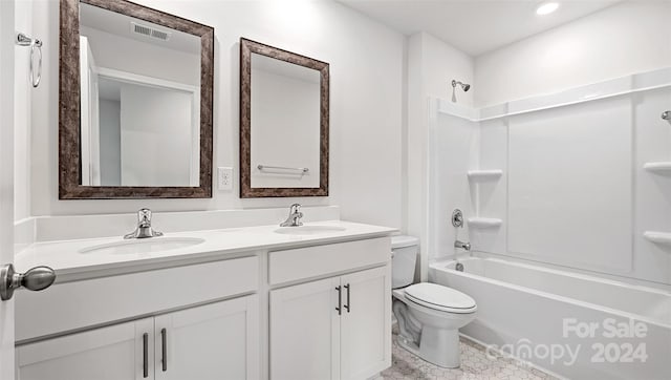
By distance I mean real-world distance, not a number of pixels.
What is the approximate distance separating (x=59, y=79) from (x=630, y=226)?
10.8 feet

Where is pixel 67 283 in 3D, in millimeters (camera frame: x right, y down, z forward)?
(-734, 257, 822)

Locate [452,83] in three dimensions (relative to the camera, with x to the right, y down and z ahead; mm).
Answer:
(1045, -951, 2680)

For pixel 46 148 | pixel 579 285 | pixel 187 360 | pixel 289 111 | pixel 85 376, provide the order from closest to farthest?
pixel 85 376, pixel 187 360, pixel 46 148, pixel 289 111, pixel 579 285

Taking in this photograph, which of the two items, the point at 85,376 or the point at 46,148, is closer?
the point at 85,376

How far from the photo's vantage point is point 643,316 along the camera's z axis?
5.56 feet

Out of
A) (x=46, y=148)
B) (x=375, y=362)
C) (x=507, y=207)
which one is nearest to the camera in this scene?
(x=46, y=148)

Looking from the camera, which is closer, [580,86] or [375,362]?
[375,362]

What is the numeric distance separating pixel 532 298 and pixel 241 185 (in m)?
1.89

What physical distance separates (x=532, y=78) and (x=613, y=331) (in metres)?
1.97

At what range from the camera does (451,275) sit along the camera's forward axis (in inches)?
90.4

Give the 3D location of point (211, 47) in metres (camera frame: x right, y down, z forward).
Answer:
(-0.64, -0.73, 1.54)

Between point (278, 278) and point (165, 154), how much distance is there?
0.83 m

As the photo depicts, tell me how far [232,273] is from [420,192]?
172 cm

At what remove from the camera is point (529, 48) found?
256 cm

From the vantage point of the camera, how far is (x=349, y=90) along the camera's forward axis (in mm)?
2123

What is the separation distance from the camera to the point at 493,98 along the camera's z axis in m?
2.82

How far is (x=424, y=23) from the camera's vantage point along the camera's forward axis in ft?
7.63

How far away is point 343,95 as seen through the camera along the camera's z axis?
82.2 inches

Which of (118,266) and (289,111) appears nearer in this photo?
(118,266)

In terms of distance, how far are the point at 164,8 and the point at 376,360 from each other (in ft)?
6.67

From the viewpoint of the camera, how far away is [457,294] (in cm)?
195

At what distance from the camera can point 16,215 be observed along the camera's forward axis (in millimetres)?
1006
